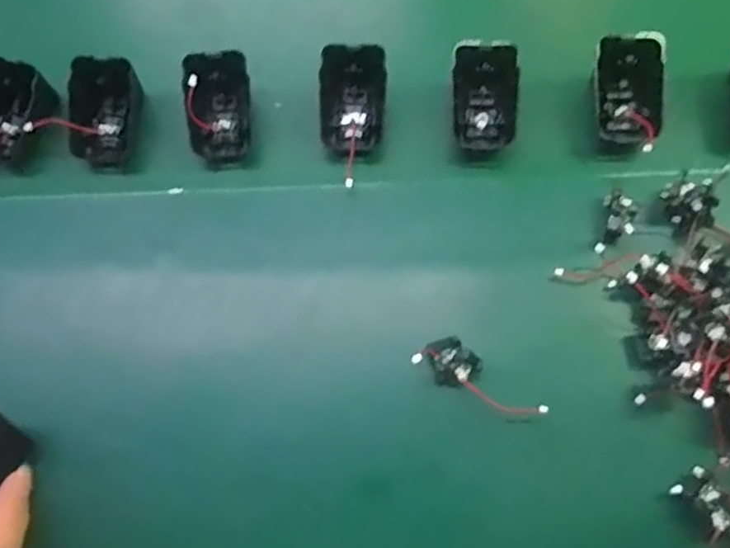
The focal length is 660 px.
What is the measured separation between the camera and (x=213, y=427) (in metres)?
0.434

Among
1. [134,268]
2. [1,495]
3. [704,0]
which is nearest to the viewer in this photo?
[1,495]

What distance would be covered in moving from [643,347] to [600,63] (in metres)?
0.186

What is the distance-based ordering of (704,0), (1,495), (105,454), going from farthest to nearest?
(704,0) > (105,454) > (1,495)

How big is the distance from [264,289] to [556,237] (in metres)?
0.198

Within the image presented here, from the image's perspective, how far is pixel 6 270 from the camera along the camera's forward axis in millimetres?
455

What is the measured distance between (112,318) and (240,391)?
102mm

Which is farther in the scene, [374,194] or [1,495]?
[374,194]

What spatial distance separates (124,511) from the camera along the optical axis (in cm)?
41.7

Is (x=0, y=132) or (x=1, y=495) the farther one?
(x=0, y=132)

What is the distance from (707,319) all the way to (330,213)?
240 millimetres

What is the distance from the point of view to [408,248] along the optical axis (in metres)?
0.451

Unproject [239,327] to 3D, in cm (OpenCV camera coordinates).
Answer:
(-8.5, 3.6, 44.9)

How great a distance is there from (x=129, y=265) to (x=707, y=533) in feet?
1.271

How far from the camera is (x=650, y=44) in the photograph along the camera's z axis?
43.0 cm

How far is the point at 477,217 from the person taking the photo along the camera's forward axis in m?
0.453

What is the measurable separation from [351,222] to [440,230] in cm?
6.1

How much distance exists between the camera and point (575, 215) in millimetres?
436

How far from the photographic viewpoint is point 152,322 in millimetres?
449

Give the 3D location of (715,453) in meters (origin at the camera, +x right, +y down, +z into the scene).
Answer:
(0.199, 0.102, 0.378)

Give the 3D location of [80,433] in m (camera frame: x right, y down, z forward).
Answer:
(-0.176, 0.099, 0.412)

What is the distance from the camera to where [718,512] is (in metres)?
0.355

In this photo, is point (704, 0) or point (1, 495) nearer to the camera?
point (1, 495)
